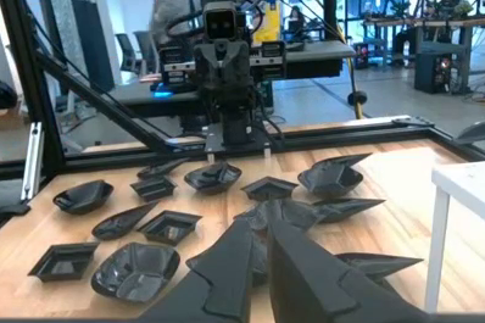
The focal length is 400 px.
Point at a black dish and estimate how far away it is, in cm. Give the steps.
Position in the image: (82, 198)
Opposite edges: (58, 208), (112, 188)
Apparent size = sqrt((112 - 58)**2 + (208 - 188)**2) = 58 px
True size ~ 8.4 cm
Distance from the camera = focal length * true size / apparent size = 400 * 8.4 / 58 = 57.9 cm
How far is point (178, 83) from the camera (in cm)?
60.2
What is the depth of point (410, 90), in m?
4.867
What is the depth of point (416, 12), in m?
4.434
